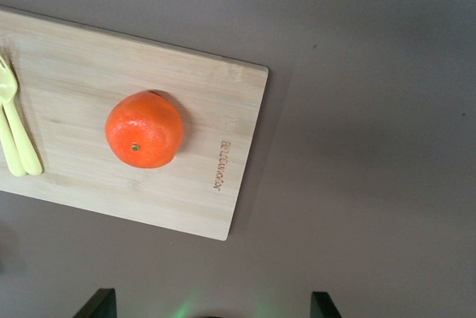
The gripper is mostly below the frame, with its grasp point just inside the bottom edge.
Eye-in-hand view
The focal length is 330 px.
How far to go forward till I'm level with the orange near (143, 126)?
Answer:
5.9 inches.
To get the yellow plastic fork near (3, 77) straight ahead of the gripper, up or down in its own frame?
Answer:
Up.
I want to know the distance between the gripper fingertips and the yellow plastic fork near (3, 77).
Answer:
13.4 inches.
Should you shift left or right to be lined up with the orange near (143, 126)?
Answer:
Left.
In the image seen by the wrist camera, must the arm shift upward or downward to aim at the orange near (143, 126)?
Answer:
Up.
